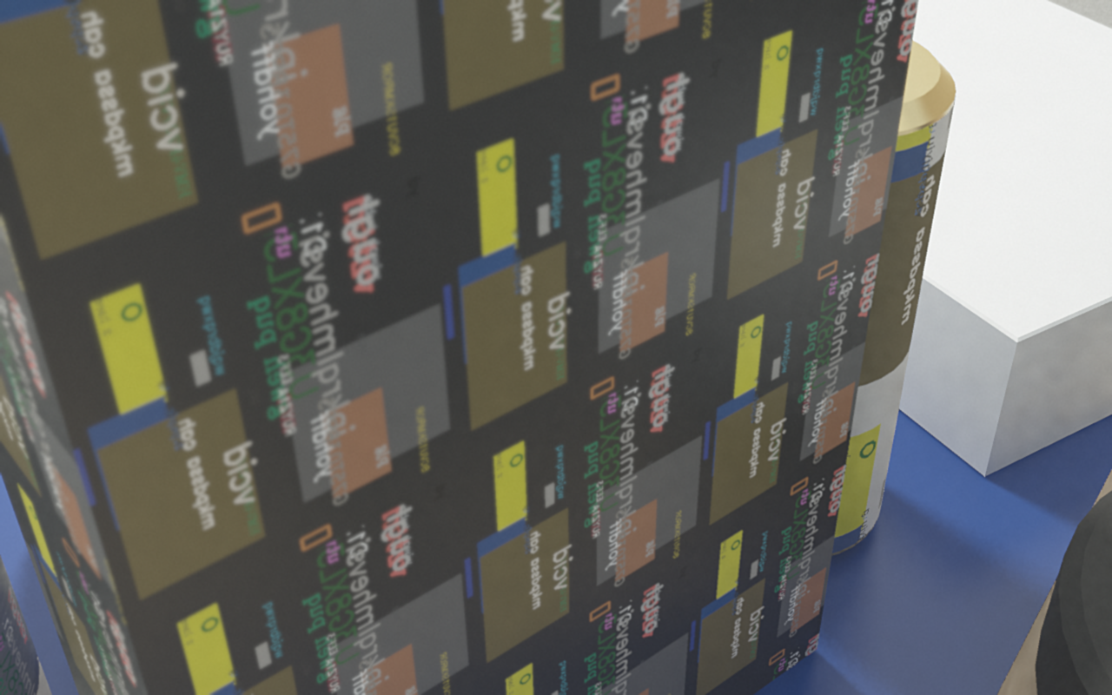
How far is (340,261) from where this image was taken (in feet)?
0.589

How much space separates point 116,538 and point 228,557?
0.019 meters

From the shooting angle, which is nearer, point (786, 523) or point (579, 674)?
point (579, 674)

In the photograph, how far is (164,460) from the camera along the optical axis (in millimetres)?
177

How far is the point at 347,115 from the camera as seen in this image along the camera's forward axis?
0.169m

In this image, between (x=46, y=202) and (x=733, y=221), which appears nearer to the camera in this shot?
(x=46, y=202)

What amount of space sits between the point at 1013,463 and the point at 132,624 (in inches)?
11.05

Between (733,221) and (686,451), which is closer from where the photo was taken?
(733,221)

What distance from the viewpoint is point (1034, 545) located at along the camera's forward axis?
366 millimetres

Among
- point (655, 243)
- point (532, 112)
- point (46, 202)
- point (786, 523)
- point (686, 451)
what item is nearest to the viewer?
point (46, 202)

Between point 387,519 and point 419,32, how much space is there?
0.078 meters

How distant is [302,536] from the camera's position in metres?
0.200

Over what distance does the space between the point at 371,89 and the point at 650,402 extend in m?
0.092

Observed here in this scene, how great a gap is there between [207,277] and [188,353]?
11 mm

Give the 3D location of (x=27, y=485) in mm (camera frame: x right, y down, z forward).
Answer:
(-82, 21, 209)

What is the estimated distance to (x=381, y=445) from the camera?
20.2 centimetres

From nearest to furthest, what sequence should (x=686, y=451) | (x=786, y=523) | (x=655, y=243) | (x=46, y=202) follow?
(x=46, y=202), (x=655, y=243), (x=686, y=451), (x=786, y=523)

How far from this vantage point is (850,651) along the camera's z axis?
1.108 ft

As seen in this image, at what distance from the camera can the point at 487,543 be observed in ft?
0.754

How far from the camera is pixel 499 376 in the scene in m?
0.211

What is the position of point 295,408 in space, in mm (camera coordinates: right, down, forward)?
(-36, 8, 187)

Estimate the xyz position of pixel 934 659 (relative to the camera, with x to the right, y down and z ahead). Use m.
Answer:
(0.094, 0.078, 0.335)

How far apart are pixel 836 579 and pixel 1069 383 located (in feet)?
0.304
